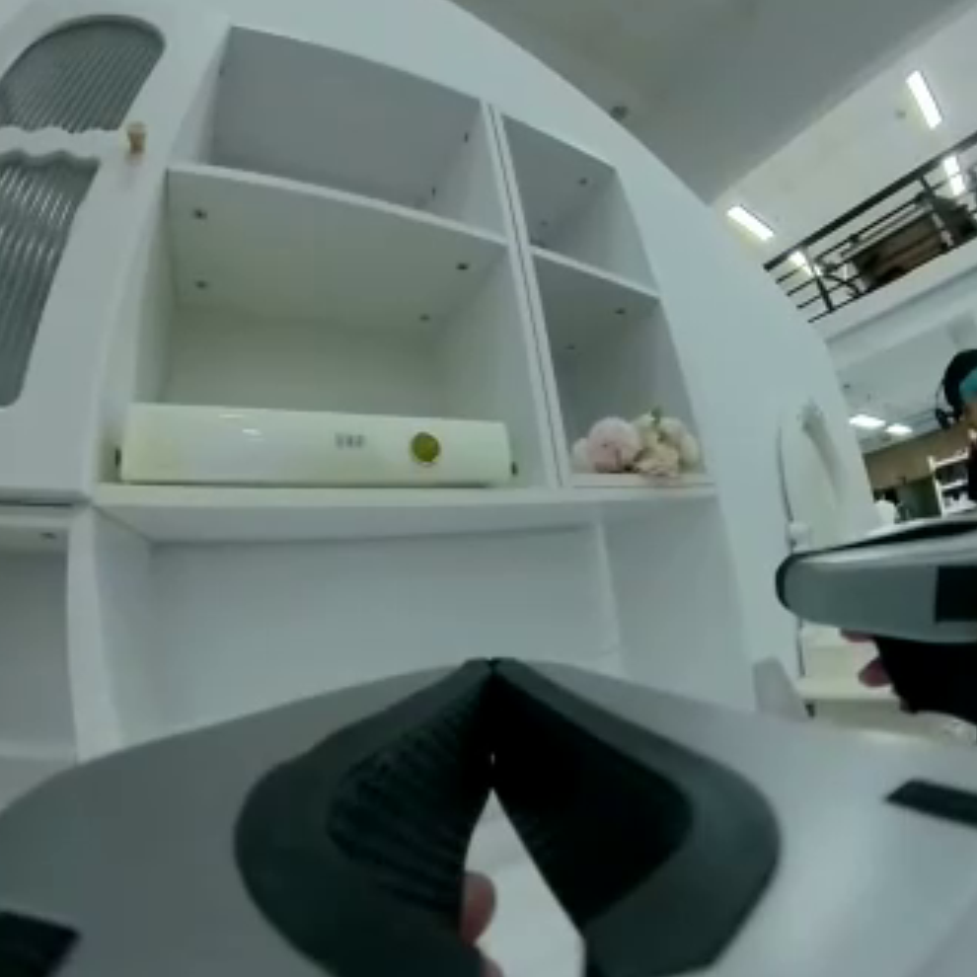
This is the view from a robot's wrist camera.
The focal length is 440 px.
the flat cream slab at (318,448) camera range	0.334 m
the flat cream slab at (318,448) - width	0.058 m
